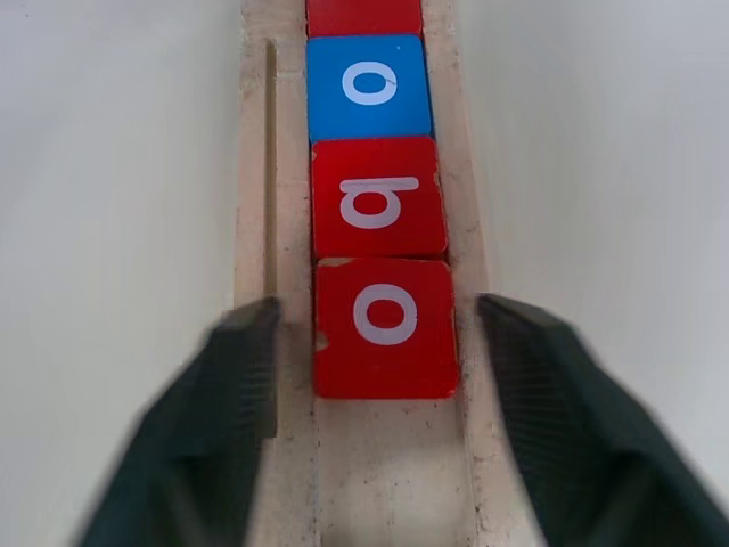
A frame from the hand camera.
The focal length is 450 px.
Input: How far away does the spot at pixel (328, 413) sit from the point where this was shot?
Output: 100 millimeters
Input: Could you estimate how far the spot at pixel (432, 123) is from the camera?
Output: 108 millimeters
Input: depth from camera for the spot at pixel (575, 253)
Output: 113 millimeters
